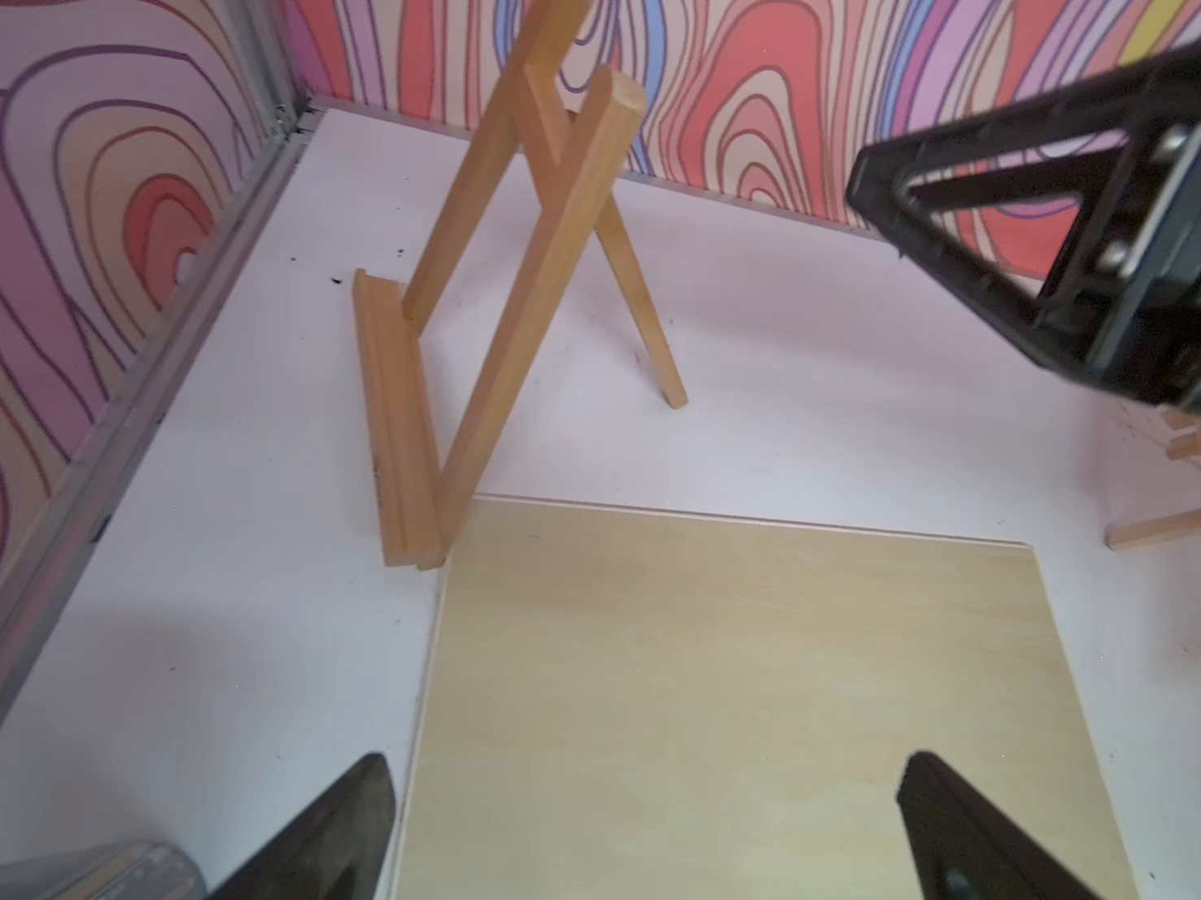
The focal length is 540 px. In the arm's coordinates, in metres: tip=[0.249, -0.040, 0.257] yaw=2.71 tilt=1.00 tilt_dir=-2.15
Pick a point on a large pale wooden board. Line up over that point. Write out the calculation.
Large pale wooden board: pixel (688, 683)
Where the gripper would land: (547, 801)
Offset right in the picture ~ 0.083 m
Offset up in the picture ~ 0.061 m
Picture right, in the arm's axes = (cos(yaw), sin(yaw)) = (cos(2.71), sin(2.71)) = (-0.908, 0.418)
Picture up, in the arm's axes = (-sin(yaw), cos(yaw)) = (-0.418, -0.908)
Move = offset right * picture right + offset up * picture up = 0.083 * (-0.908, 0.418) + 0.061 * (-0.418, -0.908) = (-0.101, -0.021) m
Goal = tip + move = (0.249, -0.040) + (-0.101, -0.021) = (0.148, -0.061) m
Length of the move = sqrt((-0.101)**2 + (-0.021)**2) = 0.103 m
Lined up already (within 0.02 m)? 0.103 >= 0.02, so no
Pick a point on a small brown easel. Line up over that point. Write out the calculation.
Small brown easel: pixel (575, 153)
Where the gripper would land: (547, 801)
Offset right in the picture ~ -0.023 m (measured in the arm's xy plane; from this camera angle, the point appears right of the landing spot)
Offset up in the picture ~ 0.190 m
Picture right, in the arm's axes = (cos(yaw), sin(yaw)) = (cos(2.71), sin(2.71)) = (-0.908, 0.418)
Picture up, in the arm's axes = (-sin(yaw), cos(yaw)) = (-0.418, -0.908)
Move = offset right * picture right + offset up * picture up = -0.023 * (-0.908, 0.418) + 0.190 * (-0.418, -0.908) = (-0.059, -0.182) m
Goal = tip + move = (0.249, -0.040) + (-0.059, -0.182) = (0.190, -0.222) m
Length of the move = sqrt((-0.059)**2 + (-0.182)**2) = 0.191 m
Lined up already (within 0.02 m)? 0.191 >= 0.02, so no
